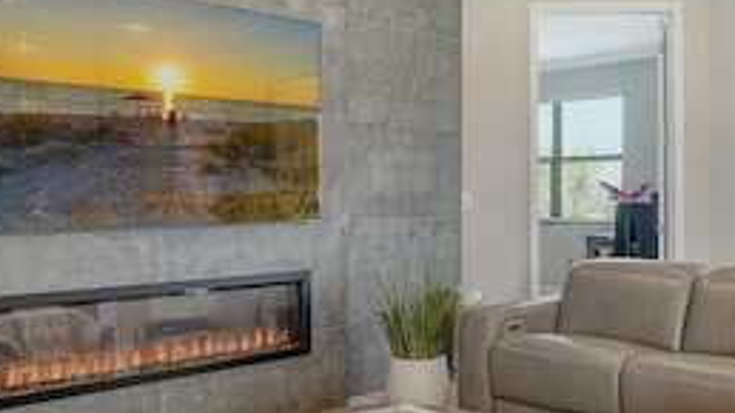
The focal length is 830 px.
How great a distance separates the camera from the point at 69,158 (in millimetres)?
3385

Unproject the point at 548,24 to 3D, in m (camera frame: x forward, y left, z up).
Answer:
(7.16, -1.56, 1.57)

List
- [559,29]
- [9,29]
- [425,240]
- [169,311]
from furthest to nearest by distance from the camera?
1. [559,29]
2. [425,240]
3. [169,311]
4. [9,29]

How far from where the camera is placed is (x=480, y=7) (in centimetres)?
555

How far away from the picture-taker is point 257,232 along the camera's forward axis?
4.11m

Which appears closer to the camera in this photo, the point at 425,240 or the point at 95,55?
the point at 95,55

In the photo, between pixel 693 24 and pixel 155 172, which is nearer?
pixel 155 172

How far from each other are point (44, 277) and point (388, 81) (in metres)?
2.43

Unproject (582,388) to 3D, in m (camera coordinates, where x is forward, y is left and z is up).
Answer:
(3.73, -0.96, -0.81)

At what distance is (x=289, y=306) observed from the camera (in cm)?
430

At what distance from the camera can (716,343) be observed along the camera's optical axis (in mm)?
3832

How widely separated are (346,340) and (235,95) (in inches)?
58.6

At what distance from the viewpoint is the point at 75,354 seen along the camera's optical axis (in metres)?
3.47

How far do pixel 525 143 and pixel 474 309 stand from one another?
5.66 ft

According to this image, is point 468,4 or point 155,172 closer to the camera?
point 155,172

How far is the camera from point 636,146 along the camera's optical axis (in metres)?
8.77

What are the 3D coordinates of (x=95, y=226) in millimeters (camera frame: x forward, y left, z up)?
(3468, 1151, -84)

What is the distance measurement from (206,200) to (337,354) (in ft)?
3.87

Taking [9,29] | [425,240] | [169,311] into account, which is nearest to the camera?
[9,29]

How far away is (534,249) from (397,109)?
1.40 m

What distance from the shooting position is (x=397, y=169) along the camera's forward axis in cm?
503

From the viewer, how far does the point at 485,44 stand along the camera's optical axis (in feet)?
18.2

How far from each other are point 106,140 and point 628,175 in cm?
655
